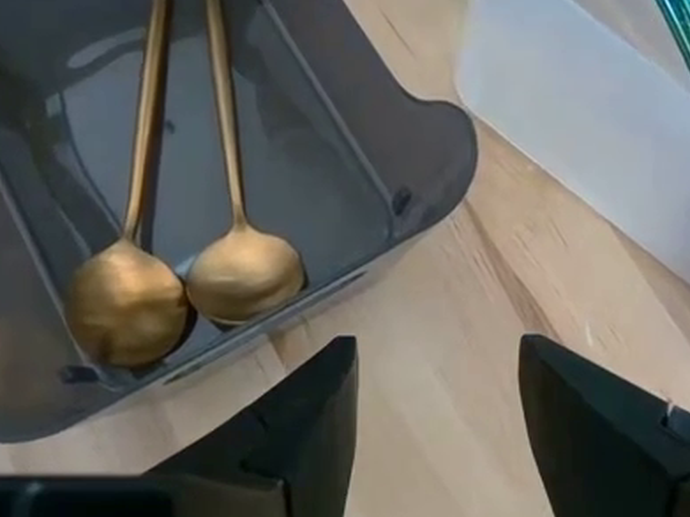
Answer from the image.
Pick the nearer of point (512, 484) and point (186, 161).
=> point (512, 484)
Report the depth value at point (156, 161).
=> 22cm
Find the distance between point (186, 161) and point (639, 366).
=> 19cm
I'd like the distance from the camera to point (435, 449).
=> 20cm
For this image, determine the depth of point (639, 366).
=> 21cm
Give the depth of point (500, 286) relative to the camera.
=> 21cm
how far point (435, 449) from point (360, 219)
=> 9cm
